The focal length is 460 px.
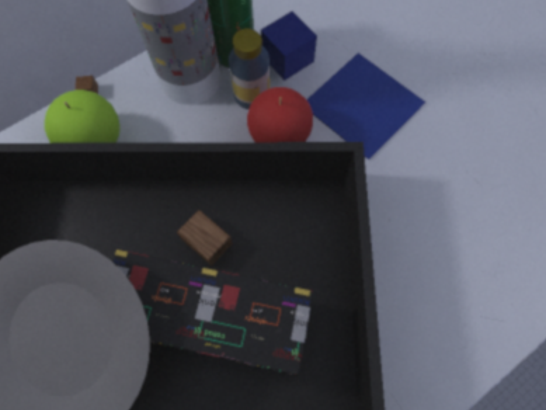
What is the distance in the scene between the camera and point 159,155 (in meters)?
0.46

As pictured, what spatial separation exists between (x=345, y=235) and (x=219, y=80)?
0.25 metres

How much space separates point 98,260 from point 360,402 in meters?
0.27

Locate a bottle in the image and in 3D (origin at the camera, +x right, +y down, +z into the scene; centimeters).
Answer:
(249,66), at (-2.6, -14.8, 48.4)

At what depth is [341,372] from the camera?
0.45 metres

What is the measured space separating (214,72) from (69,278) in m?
0.28

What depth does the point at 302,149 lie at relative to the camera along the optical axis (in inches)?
17.78

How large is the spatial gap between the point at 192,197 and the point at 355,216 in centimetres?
18.5

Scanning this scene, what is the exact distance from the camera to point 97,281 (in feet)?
1.27

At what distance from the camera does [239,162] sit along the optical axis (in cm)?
47.5

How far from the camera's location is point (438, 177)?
0.52 metres

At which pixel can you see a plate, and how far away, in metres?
(55, 343), 0.397 metres

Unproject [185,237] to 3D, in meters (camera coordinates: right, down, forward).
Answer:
(-0.090, 0.033, 0.469)

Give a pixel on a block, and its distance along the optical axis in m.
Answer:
(289, 45), 0.530 m

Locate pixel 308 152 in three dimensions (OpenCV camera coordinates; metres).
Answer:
(0.035, -0.053, 0.454)

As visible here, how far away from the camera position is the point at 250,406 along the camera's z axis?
436 mm

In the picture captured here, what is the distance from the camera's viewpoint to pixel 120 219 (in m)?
0.50
